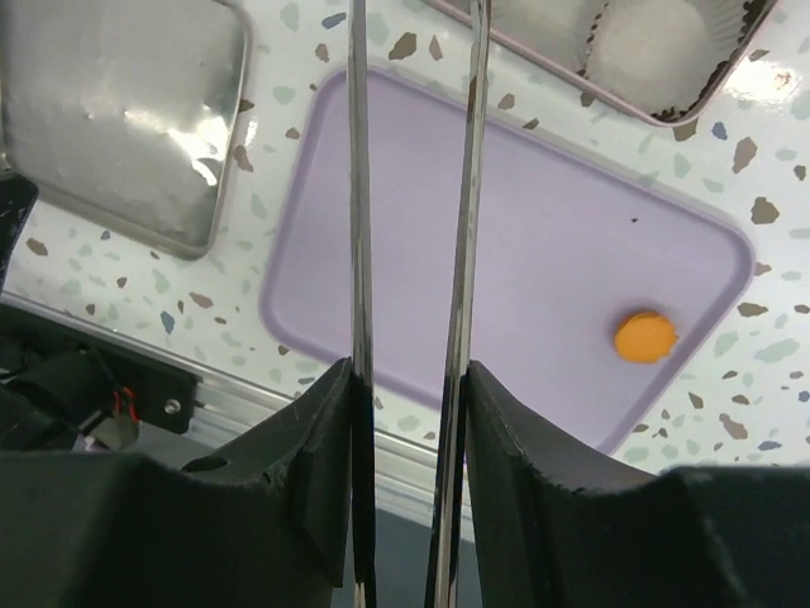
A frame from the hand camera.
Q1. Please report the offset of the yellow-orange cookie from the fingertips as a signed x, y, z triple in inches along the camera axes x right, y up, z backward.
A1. (6.4, 0.0, -7.7)

